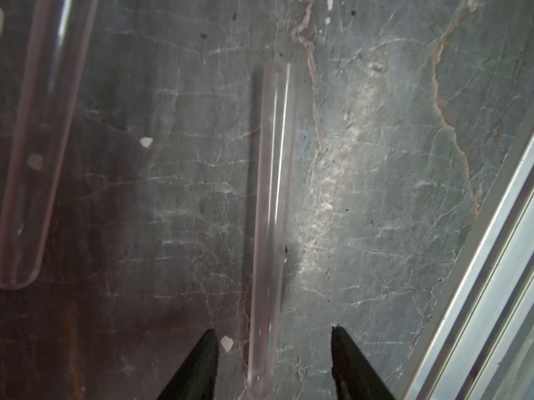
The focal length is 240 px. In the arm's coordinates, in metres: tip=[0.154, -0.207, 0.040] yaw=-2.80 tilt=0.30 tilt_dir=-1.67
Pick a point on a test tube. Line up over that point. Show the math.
Test tube: pixel (63, 15)
Where the gripper would land: (268, 295)
Error right in the image ≈ -0.077 m
Error up in the image ≈ 0.117 m
Image right, in the arm's axes = (cos(yaw), sin(yaw)) = (cos(-2.80), sin(-2.80)) = (-0.942, -0.335)
Image up, in the arm's axes = (-sin(yaw), cos(yaw)) = (0.335, -0.942)
Move = error right * image right + error up * image up = -0.077 * (-0.942, -0.335) + 0.117 * (0.335, -0.942) = (0.112, -0.084) m
New position = tip + move = (0.154, -0.207) + (0.112, -0.084) = (0.266, -0.291) m
Distance to move = sqrt(0.112^2 + (-0.084)^2) = 0.140 m
Lined up before moving (within 0.02 m)? 0.140 >= 0.02, so no
